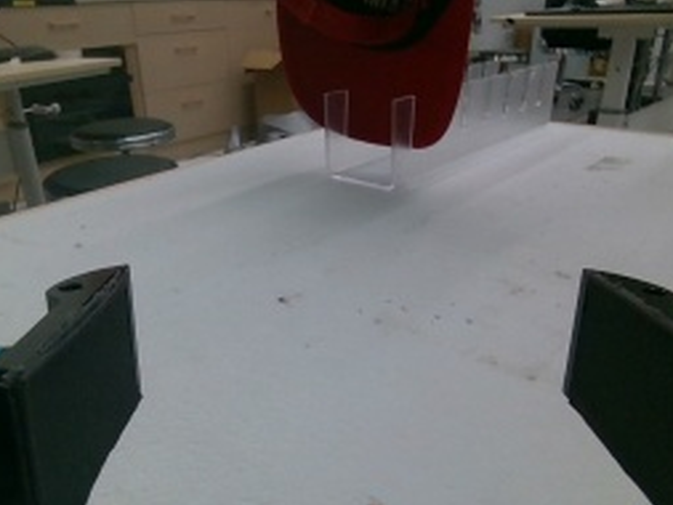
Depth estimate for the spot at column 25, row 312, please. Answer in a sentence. From the viewpoint of this photo, the spot at column 25, row 312 is 10.8in away.
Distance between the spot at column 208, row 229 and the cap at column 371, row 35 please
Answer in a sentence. The actual distance between the spot at column 208, row 229 and the cap at column 371, row 35 is close to 7.1in.
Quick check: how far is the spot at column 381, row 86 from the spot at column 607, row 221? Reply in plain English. Straight-line distance, the spot at column 381, row 86 to the spot at column 607, row 221: 7.2in.
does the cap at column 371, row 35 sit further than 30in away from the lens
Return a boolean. False
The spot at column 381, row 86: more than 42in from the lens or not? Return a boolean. False
